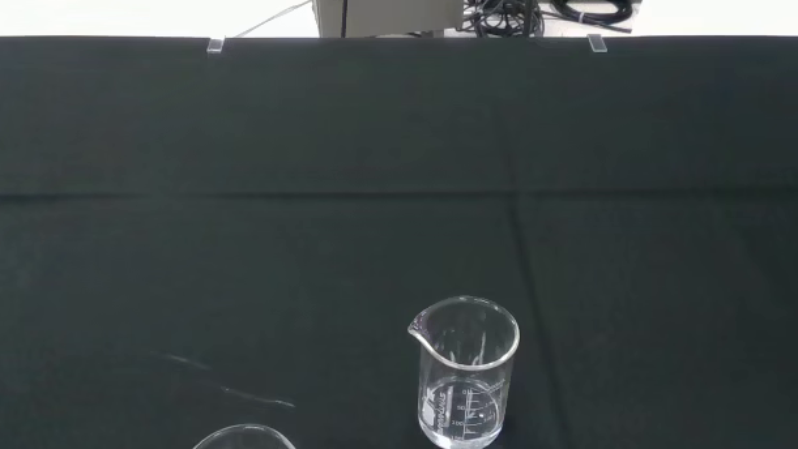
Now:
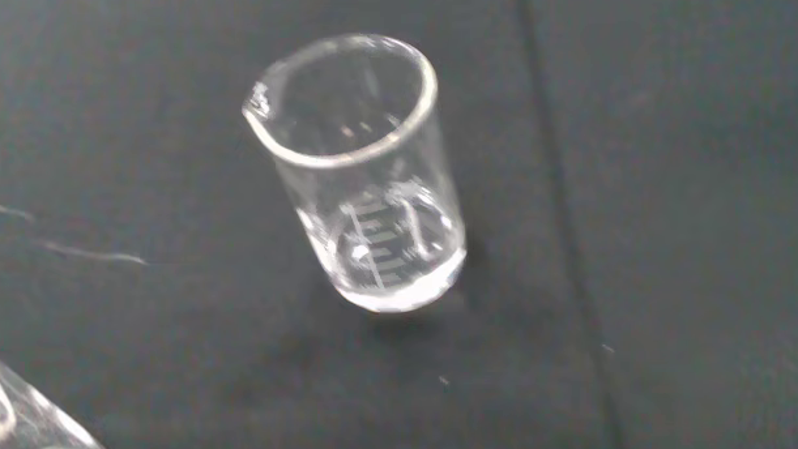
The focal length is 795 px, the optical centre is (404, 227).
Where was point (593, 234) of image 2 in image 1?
[577, 420]
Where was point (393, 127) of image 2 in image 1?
[482, 344]
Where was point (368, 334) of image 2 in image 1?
out of view
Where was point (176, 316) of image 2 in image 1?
[323, 439]
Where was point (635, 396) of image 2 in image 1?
out of view
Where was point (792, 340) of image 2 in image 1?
out of view
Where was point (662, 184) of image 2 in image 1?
[615, 396]
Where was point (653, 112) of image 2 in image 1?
[608, 351]
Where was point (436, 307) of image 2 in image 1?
out of view
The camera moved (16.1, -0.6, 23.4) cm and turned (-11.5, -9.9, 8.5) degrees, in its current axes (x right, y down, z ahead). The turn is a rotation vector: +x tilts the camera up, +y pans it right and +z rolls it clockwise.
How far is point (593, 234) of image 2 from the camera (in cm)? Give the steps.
In image 1: (577, 420)
Lens distortion: small
Without the rotation = (577, 420) rotated by (11.5, 9.9, -8.5) degrees = (738, 224)
Parallax in x = 738 - 593 = 145 px
Pixels from centre = 738 - 404 = 334 px
Depth = (focal length · move right - pixels from centre · move ahead) / parallax = (795 · 16.1 - 334 · 23.4) / 145 = (12799.5 - 7815.6) / 145 = 4983.9 / 145 = 34.4 cm
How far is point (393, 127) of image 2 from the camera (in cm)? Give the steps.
In image 1: (482, 344)
Lens distortion: small
Without the rotation = (482, 344) rotated by (11.5, 9.9, -8.5) degrees = (628, 161)
Parallax in x = 628 - 393 = 235 px
Pixels from centre = 628 - 404 = 224 px
Depth = (focal length · move right - pixels from centre · move ahead) / parallax = (795 · 16.1 - 224 · 23.4) / 235 = (12799.5 - 5241.6) / 235 = 7557.9 / 235 = 32.2 cm
